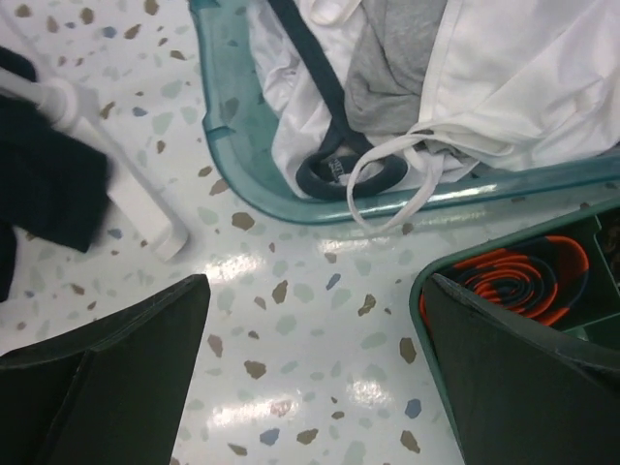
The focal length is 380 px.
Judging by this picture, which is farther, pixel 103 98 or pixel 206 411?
pixel 103 98

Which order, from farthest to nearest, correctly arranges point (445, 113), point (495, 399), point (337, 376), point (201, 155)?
point (201, 155) → point (337, 376) → point (445, 113) → point (495, 399)

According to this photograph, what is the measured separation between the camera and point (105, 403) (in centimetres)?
7.8

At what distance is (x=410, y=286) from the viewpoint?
1.010 feet

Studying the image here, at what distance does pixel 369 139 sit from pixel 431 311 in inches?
6.62

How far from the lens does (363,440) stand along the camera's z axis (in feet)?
1.000

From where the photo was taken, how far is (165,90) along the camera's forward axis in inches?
14.12

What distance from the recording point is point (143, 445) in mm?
95

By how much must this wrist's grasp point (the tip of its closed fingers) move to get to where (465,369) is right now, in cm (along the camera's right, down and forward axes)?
(4.3, 1.9, -4.2)

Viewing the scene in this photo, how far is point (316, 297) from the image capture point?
0.320m

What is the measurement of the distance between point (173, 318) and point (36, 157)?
285 mm

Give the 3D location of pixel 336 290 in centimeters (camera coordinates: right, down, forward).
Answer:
(1.6, 4.3, 31.8)

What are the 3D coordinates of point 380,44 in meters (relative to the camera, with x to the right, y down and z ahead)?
(0.041, -0.128, 0.249)

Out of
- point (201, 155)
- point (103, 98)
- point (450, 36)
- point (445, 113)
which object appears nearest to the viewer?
point (450, 36)

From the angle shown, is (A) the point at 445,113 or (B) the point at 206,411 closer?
(A) the point at 445,113

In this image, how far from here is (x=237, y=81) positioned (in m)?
0.279

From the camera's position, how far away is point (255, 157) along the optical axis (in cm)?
26.6

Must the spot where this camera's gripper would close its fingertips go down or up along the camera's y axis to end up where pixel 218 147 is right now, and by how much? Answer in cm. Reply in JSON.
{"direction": "up", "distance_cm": 7.8}

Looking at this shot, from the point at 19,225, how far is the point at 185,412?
0.696ft

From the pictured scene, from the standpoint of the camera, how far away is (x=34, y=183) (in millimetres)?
316

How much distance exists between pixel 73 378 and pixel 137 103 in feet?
1.173

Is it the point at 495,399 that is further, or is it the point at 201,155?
the point at 201,155

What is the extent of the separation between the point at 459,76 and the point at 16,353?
252 millimetres

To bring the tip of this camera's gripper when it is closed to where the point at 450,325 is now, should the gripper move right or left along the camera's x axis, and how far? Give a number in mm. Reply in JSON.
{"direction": "right", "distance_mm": 43}

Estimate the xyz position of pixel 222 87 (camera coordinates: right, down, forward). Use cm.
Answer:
(-6.7, -10.5, 26.5)

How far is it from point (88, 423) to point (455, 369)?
97 mm

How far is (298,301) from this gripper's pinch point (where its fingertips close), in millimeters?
177
